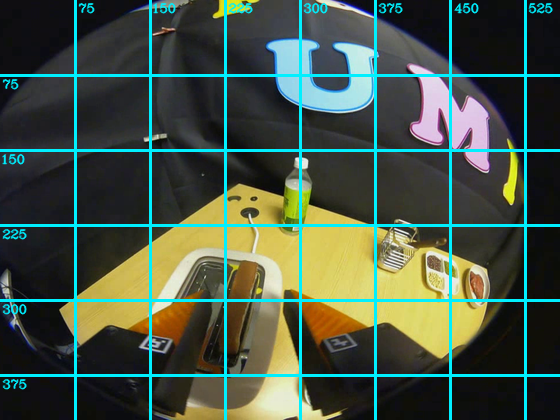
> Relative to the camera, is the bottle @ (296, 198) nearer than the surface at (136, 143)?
Yes
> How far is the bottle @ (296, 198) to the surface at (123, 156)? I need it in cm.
68.4 cm
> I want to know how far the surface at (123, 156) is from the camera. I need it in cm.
53.8 cm
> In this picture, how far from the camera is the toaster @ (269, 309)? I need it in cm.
14.9 cm
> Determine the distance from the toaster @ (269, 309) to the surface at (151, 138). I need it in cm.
82.4 cm
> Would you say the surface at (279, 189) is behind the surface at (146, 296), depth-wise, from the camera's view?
Yes
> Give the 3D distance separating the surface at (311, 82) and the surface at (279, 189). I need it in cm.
43.3 cm
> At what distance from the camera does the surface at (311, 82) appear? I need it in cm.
42.3 cm
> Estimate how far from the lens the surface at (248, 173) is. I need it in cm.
69.3 cm
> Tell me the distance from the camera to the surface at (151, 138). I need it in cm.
60.9 cm
